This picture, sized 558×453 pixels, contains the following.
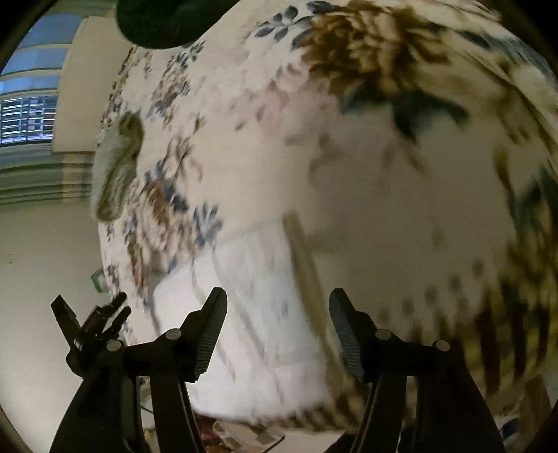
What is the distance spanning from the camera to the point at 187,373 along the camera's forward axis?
0.190 feet

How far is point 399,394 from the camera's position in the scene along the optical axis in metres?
0.04

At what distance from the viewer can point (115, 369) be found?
0.04 m

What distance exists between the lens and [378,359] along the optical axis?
0.186 ft

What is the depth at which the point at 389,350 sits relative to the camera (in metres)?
0.06

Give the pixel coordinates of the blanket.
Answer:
(348,174)

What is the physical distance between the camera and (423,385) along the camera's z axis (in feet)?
0.14

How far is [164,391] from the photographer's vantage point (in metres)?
0.04
